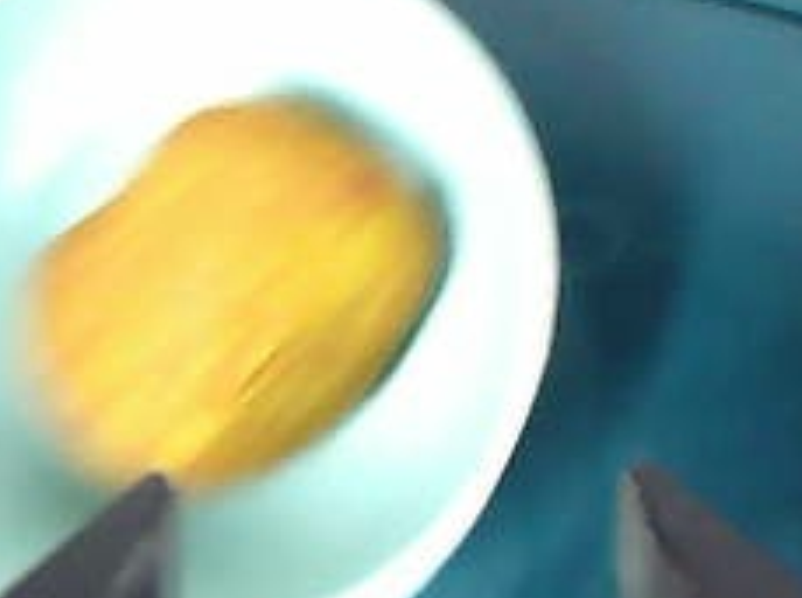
Q: How far away from the viewer does the yellow-brown fruit at x=232, y=288 sit (inches)?
A: That's 9.8 inches.
Q: Can the hand, opened 2.2 inches, get around the yellow-brown fruit at x=232, y=288?
A: No.
